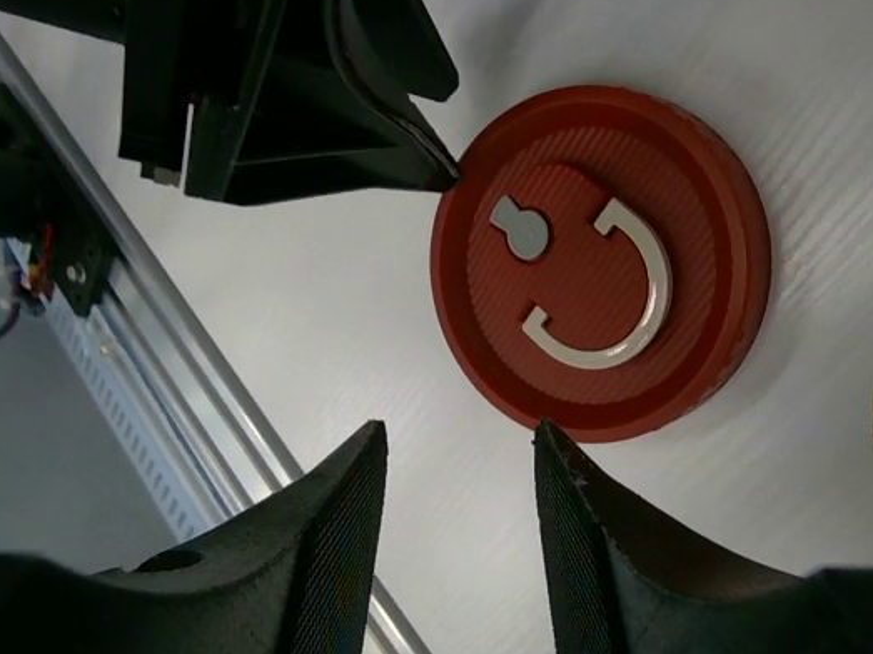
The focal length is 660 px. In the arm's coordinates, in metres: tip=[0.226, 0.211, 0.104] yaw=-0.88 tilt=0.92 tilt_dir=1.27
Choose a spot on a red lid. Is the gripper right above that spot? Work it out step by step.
Red lid: pixel (550, 311)
Going straight down, the gripper lands at: (603, 375)
Error right in the picture: about -0.019 m
Error up in the picture: about 0.020 m
Picture right, in the arm's axes = (cos(yaw), sin(yaw)) = (cos(-0.88), sin(-0.88)) = (0.637, -0.771)
Picture up, in the arm's axes = (-sin(yaw), cos(yaw)) = (0.771, 0.637)
Move = error right * picture right + error up * picture up = -0.019 * (0.637, -0.771) + 0.020 * (0.771, 0.637) = (0.003, 0.027) m
Goal = tip + move = (0.226, 0.211) + (0.003, 0.027) = (0.229, 0.238) m
Distance to move = sqrt(0.003^2 + 0.027^2) = 0.027 m
Lined up (within 0.02 m)? 0.027 >= 0.02, so no
